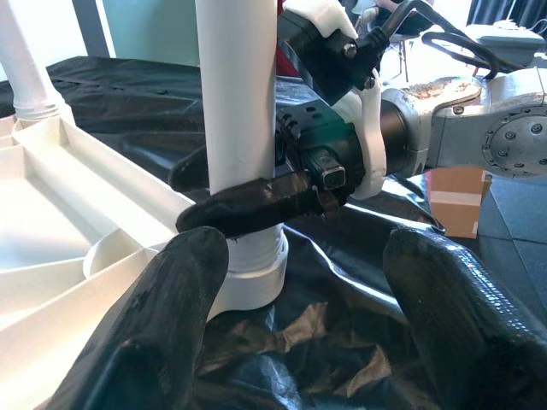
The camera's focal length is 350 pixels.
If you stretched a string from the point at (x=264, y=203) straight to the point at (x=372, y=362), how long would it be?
Approximately 10.3 cm.
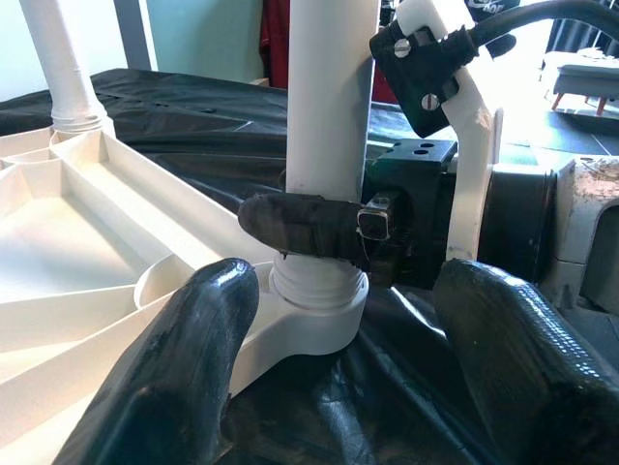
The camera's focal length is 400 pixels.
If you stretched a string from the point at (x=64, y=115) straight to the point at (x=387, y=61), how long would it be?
Approximately 37.4 cm.
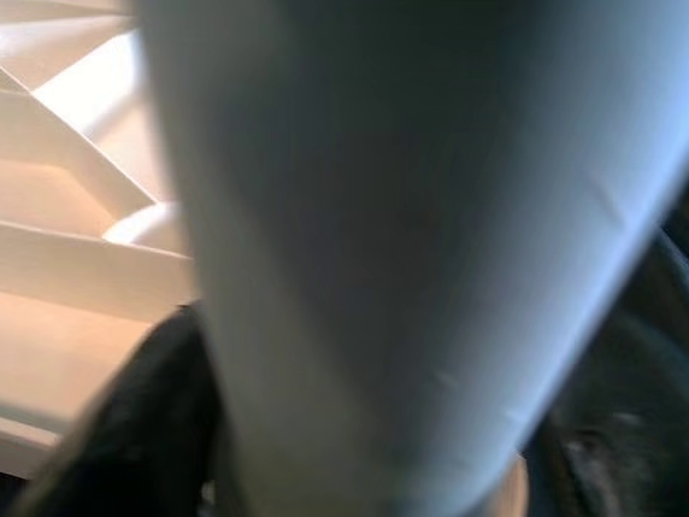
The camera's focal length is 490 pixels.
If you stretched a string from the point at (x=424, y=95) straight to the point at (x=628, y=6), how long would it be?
Approximately 3.6 cm.
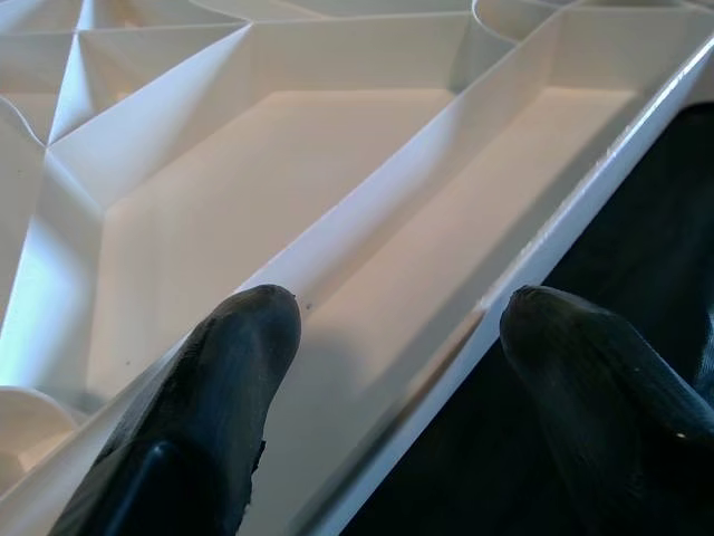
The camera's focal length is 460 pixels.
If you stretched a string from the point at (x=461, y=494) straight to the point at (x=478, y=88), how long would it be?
Approximately 13.7 cm.
